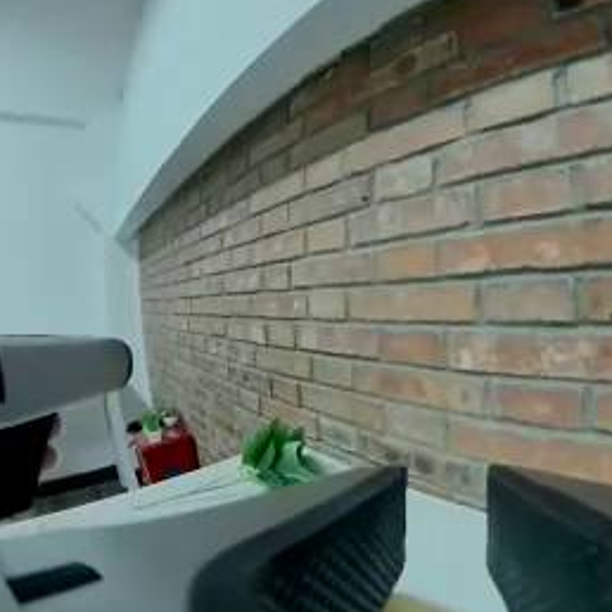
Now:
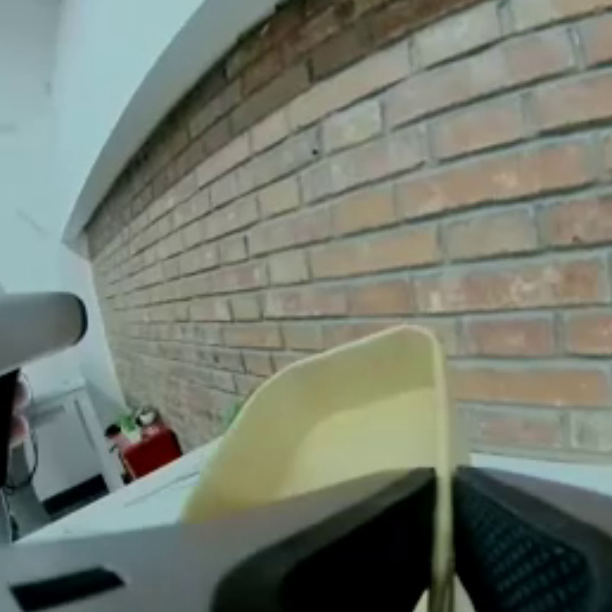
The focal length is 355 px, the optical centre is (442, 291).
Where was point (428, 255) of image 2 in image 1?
[463, 312]
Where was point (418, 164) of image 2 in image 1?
[463, 223]
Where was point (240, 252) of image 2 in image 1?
[283, 282]
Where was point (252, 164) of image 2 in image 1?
[304, 201]
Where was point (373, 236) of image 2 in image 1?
[413, 287]
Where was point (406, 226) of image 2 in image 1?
[445, 281]
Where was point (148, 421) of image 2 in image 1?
[170, 423]
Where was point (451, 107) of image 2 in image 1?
[501, 171]
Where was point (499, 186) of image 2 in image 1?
[540, 254]
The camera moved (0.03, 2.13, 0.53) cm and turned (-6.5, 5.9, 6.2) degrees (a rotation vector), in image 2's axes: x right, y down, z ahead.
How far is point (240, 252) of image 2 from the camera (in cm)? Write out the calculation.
In image 1: (283, 282)
Lens distortion: too large to triangulate
Depth by eye ≈ 63.1 cm
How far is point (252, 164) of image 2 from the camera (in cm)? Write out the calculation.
In image 1: (304, 201)
Lens distortion: too large to triangulate
Depth by eye ≈ 57.0 cm
